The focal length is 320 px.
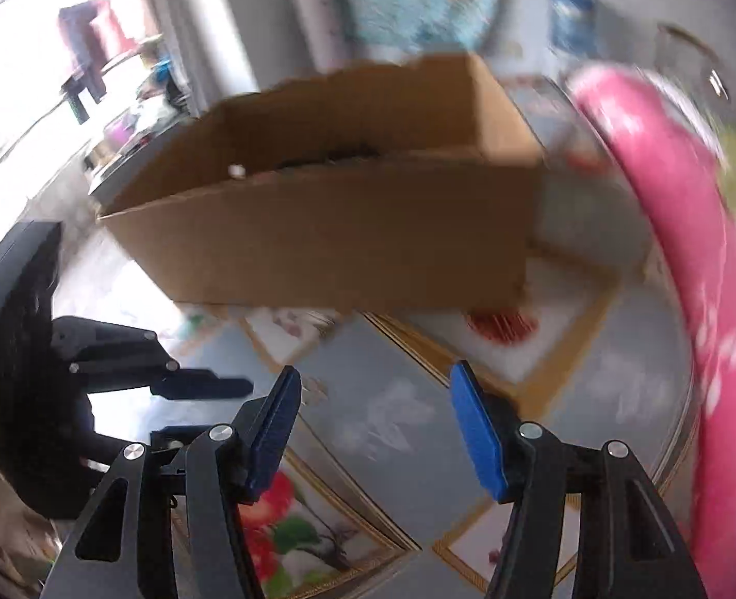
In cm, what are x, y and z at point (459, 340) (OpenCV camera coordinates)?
(5.4, 2.4, 18.4)

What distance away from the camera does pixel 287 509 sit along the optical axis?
0.145m

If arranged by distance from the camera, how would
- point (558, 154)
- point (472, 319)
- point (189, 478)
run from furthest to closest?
point (558, 154), point (472, 319), point (189, 478)

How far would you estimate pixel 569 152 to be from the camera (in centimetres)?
25.7

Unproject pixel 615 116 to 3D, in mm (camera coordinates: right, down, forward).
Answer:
(334, -247, 281)

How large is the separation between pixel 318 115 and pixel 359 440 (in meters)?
0.322

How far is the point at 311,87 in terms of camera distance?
11.18 inches

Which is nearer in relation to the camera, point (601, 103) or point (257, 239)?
point (257, 239)

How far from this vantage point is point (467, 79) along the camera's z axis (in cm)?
25.9

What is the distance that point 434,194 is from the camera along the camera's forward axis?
12.9 centimetres

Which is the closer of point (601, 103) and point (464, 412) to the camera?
point (464, 412)

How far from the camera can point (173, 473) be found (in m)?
0.062

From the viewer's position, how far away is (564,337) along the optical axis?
165mm

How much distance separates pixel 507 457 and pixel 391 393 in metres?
0.111

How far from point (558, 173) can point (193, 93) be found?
70.77 inches

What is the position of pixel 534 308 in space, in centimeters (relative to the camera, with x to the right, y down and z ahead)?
(10.5, 0.5, 18.2)

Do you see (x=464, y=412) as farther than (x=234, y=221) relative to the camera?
No

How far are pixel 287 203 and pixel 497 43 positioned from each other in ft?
6.244

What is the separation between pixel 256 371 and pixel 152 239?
0.119m

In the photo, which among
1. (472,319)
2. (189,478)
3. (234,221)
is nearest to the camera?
(189,478)

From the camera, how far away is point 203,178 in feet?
0.974

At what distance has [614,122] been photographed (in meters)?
0.281

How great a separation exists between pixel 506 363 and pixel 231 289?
0.632ft
